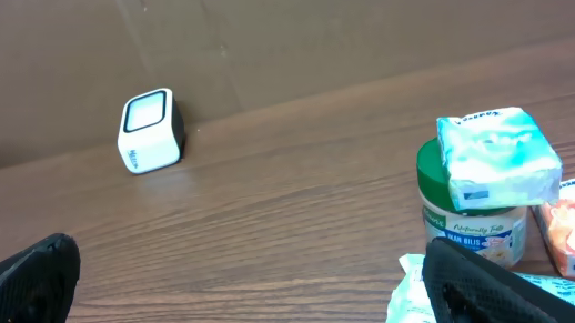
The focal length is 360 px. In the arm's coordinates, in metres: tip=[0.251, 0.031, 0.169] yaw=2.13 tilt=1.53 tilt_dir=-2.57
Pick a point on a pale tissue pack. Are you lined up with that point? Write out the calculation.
Pale tissue pack: pixel (498, 157)
Spot straight below the gripper: below the image
Offset right in the image ≈ 0.120 m
Offset up in the image ≈ 0.101 m
Image right, in the arm's axes = (cos(yaw), sin(yaw)) = (cos(2.13), sin(2.13)) = (-0.531, 0.848)
Image up, in the arm's axes = (-sin(yaw), cos(yaw)) = (-0.848, -0.531)
Move = offset right × image right + offset up × image up = 0.120 × (-0.531, 0.848) + 0.101 × (-0.848, -0.531) = (-0.149, 0.048) m
Goal = tip + move = (0.251, 0.031) + (-0.149, 0.048) = (0.102, 0.079) m
Distance to move = √((-0.149)² + 0.048²) = 0.157 m
Lined up (within 0.02 m)? 0.157 ≥ 0.02, so no
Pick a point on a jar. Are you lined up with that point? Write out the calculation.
Jar: pixel (486, 230)
Spot straight below the gripper: below the image
Offset right in the image ≈ 0.109 m
Offset up in the image ≈ 0.096 m
Image right, in the arm's axes = (cos(yaw), sin(yaw)) = (cos(2.13), sin(2.13)) = (-0.531, 0.848)
Image up, in the arm's axes = (-sin(yaw), cos(yaw)) = (-0.848, -0.531)
Move = offset right × image right + offset up × image up = 0.109 × (-0.531, 0.848) + 0.096 × (-0.848, -0.531) = (-0.139, 0.041) m
Goal = tip + move = (0.251, 0.031) + (-0.139, 0.041) = (0.112, 0.072) m
Distance to move = √((-0.139)² + 0.041²) = 0.145 m
Lined up (within 0.02 m)? 0.145 ≥ 0.02, so no
